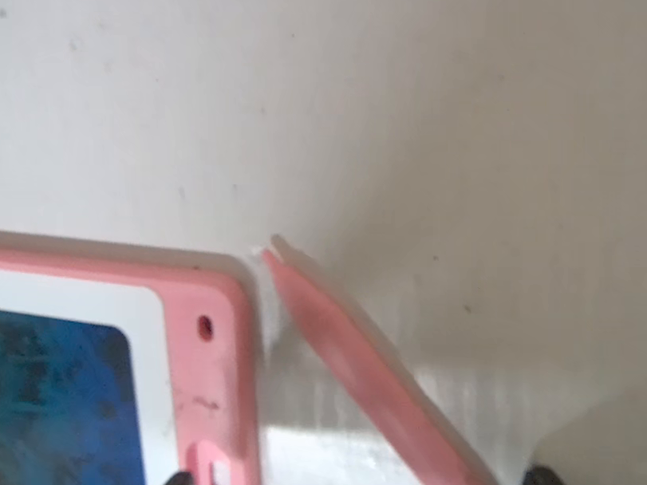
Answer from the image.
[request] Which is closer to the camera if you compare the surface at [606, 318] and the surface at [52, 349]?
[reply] The surface at [606, 318] is closest.
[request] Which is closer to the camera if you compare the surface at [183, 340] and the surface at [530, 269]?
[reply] The surface at [530, 269] is closest.
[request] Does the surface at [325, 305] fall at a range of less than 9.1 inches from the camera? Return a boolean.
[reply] True
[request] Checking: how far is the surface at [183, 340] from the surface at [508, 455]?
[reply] That's roughly 2.5 inches.
